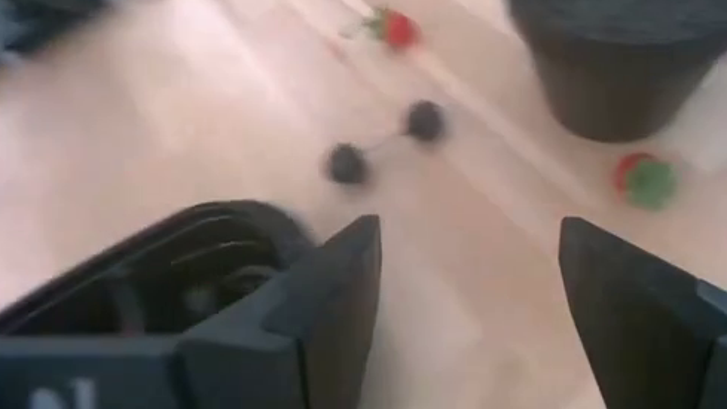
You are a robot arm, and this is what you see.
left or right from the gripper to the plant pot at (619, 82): right
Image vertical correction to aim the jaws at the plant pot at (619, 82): up
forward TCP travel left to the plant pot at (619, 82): 12 centimeters
